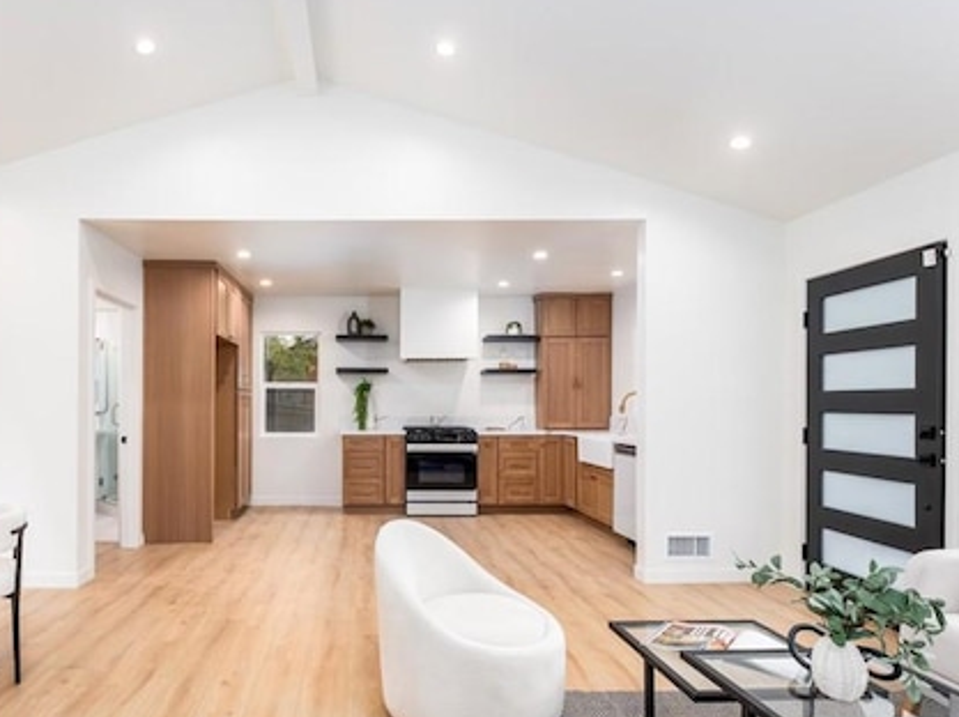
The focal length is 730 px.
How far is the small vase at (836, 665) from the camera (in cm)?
206.1
